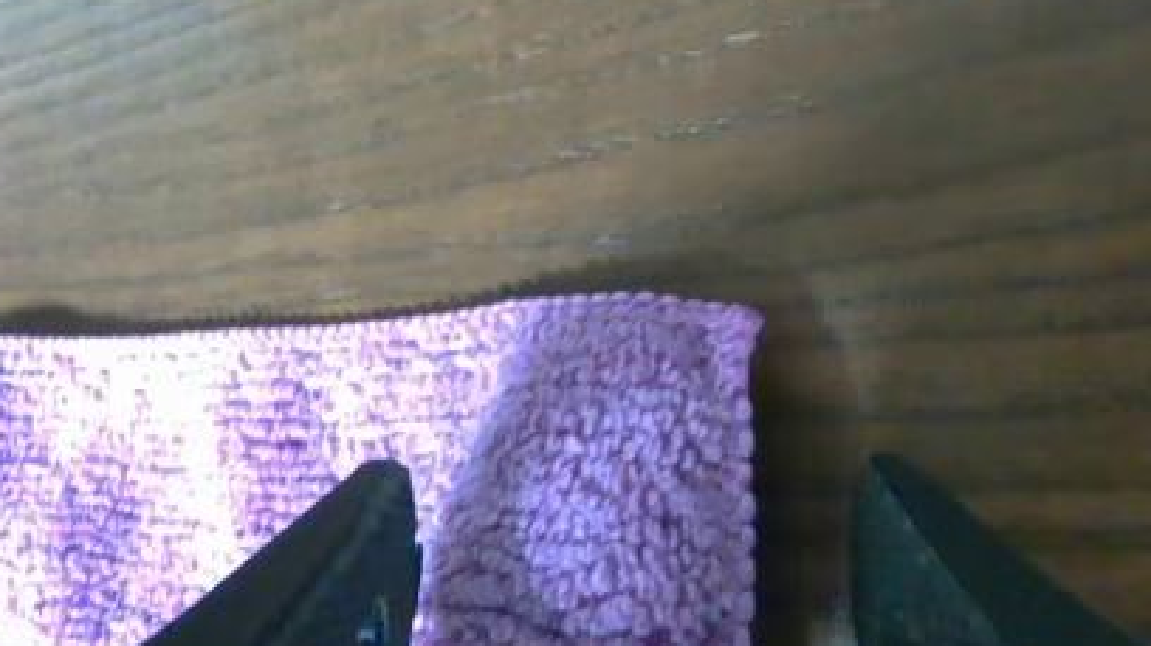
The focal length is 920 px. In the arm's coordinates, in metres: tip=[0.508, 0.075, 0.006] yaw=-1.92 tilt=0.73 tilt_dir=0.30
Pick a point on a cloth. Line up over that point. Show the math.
Cloth: at (1, 492)
Going straight down, the gripper lands at: (623, 528)
Gap right in the image ≈ -0.135 m
Gap up in the image ≈ -0.011 m (measured in the arm's xy plane; from this camera angle, the point appears above the landing spot)
Image right, in the arm's axes = (cos(yaw), sin(yaw)) = (cos(-1.92), sin(-1.92)) = (-0.342, -0.940)
Image up, in the arm's axes = (-sin(yaw), cos(yaw)) = (0.940, -0.342)
Move = gap right × image right + gap up × image up = -0.135 × (-0.342, -0.940) + (-0.011) × (0.940, -0.342) = (0.036, 0.131) m
Target = tip + move = (0.508, 0.075) + (0.036, 0.131) = (0.544, 0.206) m
Distance to move = √(0.036² + 0.131²) = 0.136 m
Lined up to begin with (within 0.02 m)? 0.136 ≥ 0.02, so no
